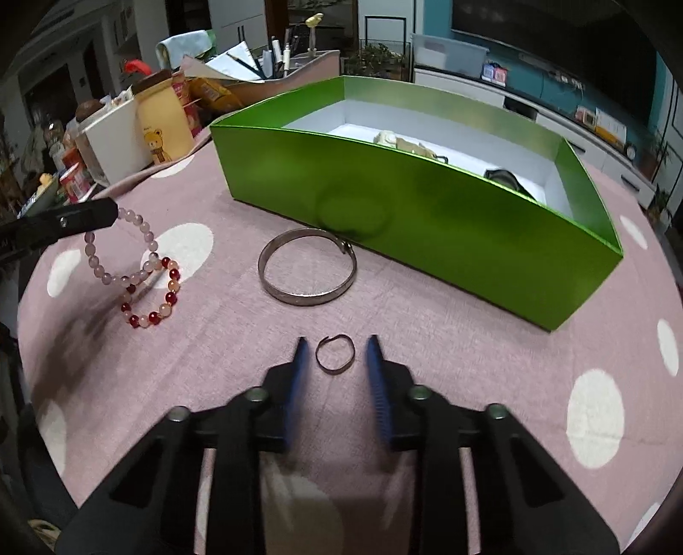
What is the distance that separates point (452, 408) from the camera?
6.9cm

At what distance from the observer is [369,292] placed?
0.495ft

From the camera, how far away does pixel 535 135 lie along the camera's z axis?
189mm

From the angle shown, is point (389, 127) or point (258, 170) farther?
point (389, 127)

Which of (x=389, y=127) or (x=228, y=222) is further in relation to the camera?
(x=389, y=127)

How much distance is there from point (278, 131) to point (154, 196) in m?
0.206

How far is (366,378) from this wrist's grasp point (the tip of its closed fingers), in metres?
0.020

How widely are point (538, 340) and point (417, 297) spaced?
0.084m

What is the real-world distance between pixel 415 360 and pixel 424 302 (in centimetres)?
3.6

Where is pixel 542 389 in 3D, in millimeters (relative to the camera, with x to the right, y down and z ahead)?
(115, 63, 104)

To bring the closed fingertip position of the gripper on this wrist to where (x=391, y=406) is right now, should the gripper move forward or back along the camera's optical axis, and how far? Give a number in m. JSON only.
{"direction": "back", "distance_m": 0.053}

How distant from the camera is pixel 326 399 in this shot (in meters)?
0.114

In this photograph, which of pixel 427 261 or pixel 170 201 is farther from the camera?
pixel 170 201

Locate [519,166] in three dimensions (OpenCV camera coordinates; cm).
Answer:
(20.5, -12.5, 22.6)

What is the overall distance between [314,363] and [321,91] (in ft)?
0.917

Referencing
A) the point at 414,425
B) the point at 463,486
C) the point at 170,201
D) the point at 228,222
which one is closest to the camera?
the point at 463,486

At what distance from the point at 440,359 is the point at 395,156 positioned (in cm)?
10.2

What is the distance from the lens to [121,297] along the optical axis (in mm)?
153

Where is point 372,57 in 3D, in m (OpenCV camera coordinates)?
(0.241, -1.524, 1.335)

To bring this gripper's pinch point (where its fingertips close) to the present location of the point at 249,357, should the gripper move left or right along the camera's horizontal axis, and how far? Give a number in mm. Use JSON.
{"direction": "left", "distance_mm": 48}

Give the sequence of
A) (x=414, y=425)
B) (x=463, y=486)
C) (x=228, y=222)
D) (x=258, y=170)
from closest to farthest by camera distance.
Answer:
1. (x=463, y=486)
2. (x=414, y=425)
3. (x=258, y=170)
4. (x=228, y=222)

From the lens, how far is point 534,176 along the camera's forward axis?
0.221 meters

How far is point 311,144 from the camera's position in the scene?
130 millimetres

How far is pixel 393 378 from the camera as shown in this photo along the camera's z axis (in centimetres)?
9.1

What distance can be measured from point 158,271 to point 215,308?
70mm

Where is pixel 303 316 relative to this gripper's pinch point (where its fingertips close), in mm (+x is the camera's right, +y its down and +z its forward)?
(-20, -15, 14)

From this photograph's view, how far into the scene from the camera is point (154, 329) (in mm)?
138
